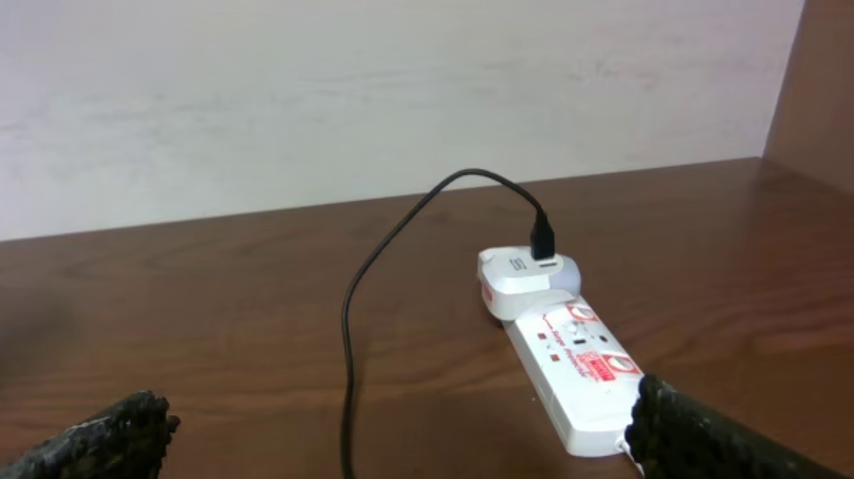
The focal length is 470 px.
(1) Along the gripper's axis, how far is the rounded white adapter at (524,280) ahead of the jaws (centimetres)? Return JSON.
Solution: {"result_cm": 22.7}
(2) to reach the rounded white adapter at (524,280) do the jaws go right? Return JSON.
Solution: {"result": true}
